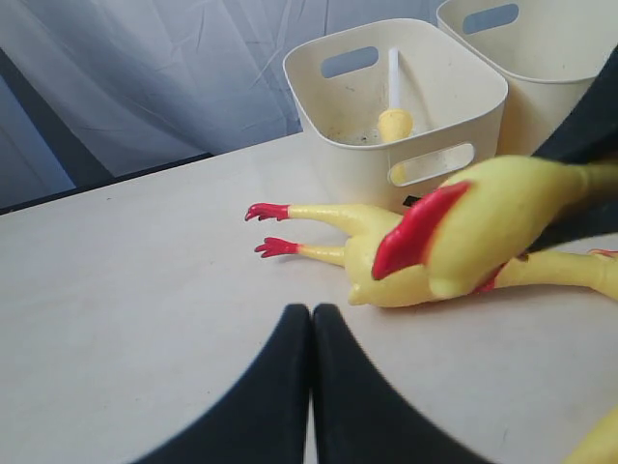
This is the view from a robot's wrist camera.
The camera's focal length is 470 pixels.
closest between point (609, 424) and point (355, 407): point (355, 407)
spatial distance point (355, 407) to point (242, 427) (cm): 1.7
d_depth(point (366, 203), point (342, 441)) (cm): 38.0
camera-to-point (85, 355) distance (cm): 46.8
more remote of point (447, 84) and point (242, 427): point (447, 84)
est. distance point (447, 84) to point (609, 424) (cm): 36.2
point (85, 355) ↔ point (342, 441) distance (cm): 47.4
